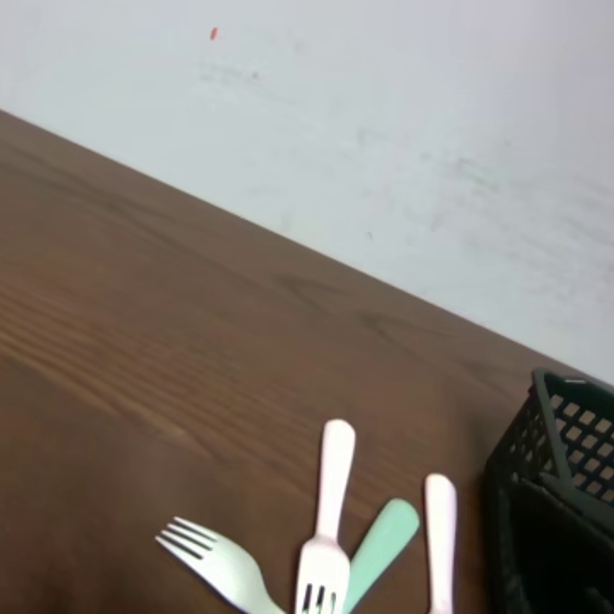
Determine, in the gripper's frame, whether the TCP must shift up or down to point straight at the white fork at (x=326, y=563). down
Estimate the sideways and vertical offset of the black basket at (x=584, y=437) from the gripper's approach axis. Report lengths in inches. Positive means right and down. [9.1, 6.8]
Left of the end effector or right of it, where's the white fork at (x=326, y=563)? right
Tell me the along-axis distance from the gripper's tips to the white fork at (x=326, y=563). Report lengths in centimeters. 13.8
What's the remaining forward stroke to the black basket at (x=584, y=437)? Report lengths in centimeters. 22.8
